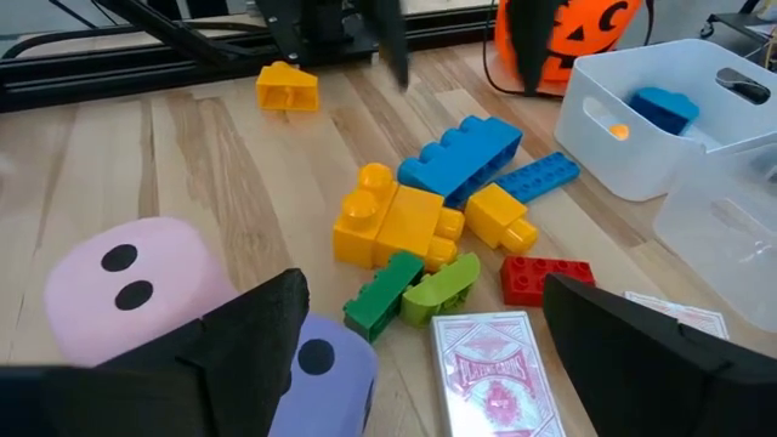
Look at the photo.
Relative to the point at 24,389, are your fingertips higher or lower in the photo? higher
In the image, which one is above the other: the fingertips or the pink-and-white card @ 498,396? the fingertips
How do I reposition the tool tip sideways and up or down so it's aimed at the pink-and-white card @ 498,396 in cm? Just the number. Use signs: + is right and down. [+5.4, +12.3]
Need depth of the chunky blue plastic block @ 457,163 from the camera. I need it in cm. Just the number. 34.8
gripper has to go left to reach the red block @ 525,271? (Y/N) N
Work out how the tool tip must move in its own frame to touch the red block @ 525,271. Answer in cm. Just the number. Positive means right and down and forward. [+9.0, +8.2, +16.4]
